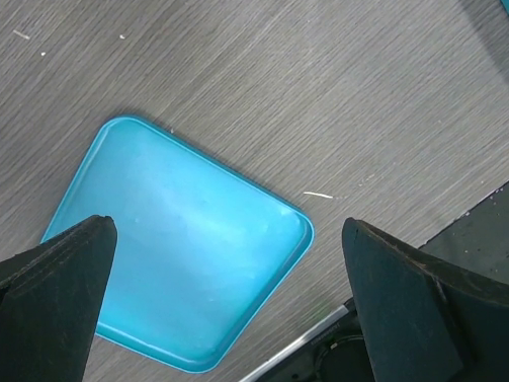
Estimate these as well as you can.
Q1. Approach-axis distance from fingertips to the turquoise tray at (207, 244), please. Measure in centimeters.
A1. 8.4 cm

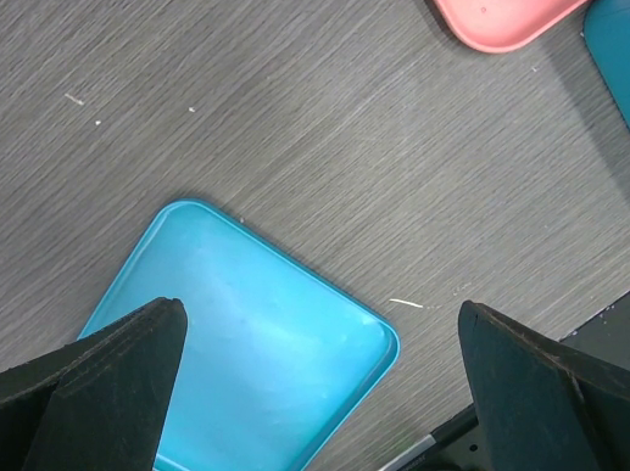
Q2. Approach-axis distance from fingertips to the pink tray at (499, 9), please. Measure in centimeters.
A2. 20.2 cm

